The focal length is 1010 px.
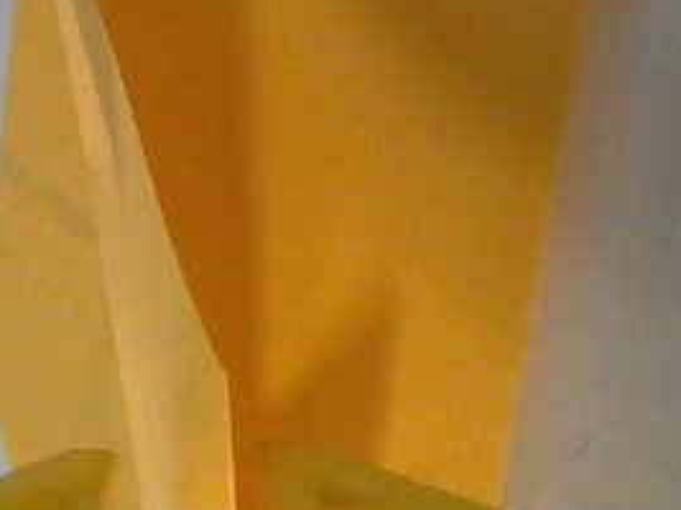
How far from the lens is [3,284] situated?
0.523 feet

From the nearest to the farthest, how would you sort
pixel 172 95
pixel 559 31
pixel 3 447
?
1. pixel 559 31
2. pixel 172 95
3. pixel 3 447

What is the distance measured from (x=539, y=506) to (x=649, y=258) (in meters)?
0.03

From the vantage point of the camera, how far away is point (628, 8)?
0.10 meters

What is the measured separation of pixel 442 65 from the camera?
0.11 meters

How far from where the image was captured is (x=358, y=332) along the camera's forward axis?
4.48 inches

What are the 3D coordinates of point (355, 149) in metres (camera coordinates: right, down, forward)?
(0.002, -0.012, 0.113)

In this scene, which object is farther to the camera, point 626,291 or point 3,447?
point 3,447

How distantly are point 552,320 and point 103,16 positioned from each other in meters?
0.07

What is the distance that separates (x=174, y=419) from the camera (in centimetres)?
11.7

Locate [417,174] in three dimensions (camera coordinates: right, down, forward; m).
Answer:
(0.008, -0.009, 0.109)

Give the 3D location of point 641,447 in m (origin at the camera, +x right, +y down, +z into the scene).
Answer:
(0.027, 0.017, 0.101)

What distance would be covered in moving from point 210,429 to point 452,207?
36mm

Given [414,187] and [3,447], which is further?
[3,447]

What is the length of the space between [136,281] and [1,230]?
4.0 cm

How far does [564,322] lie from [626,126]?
2.0 cm

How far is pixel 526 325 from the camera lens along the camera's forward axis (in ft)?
0.35

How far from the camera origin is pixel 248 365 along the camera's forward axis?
122 mm

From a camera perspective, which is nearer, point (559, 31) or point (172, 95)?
point (559, 31)

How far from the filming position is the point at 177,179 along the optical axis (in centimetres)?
12.7

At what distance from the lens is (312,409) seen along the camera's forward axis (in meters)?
0.12

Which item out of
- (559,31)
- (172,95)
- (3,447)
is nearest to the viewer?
(559,31)
